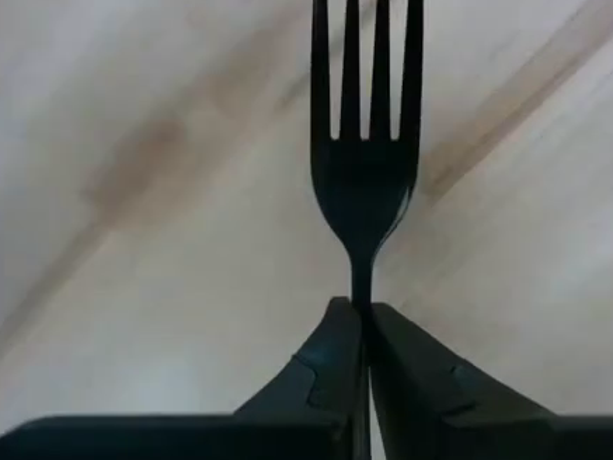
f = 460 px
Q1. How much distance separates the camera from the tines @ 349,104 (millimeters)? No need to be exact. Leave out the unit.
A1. 100

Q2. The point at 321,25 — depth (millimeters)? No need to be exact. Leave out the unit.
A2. 104

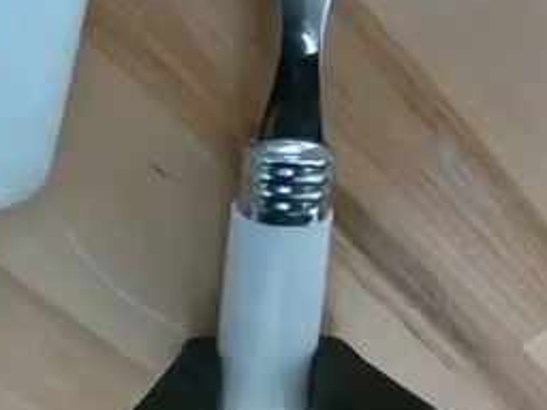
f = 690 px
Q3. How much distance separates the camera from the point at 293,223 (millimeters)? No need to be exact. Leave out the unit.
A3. 74

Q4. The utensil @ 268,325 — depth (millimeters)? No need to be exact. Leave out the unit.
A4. 80

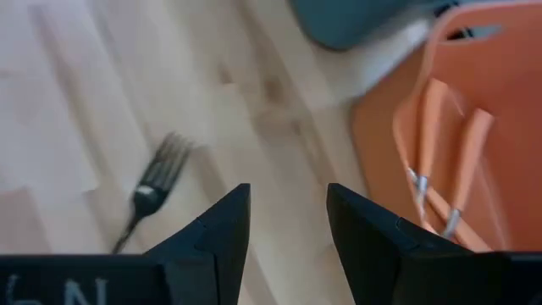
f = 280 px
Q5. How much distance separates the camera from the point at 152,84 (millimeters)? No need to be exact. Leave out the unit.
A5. 233

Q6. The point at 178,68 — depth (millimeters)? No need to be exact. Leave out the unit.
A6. 241

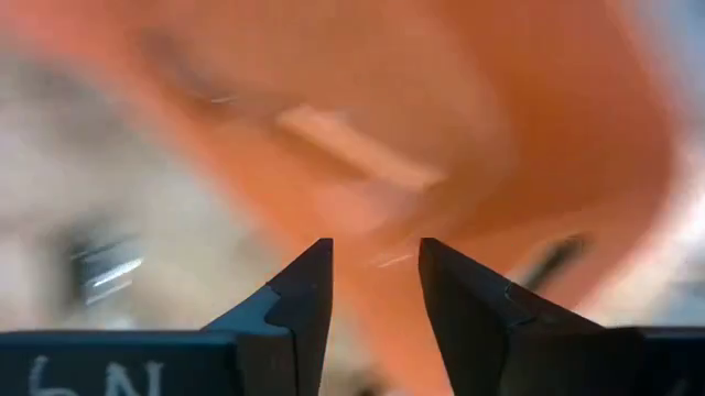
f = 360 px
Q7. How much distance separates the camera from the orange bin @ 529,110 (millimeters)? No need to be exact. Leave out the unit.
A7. 252

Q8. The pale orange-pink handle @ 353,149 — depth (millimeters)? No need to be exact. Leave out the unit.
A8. 252

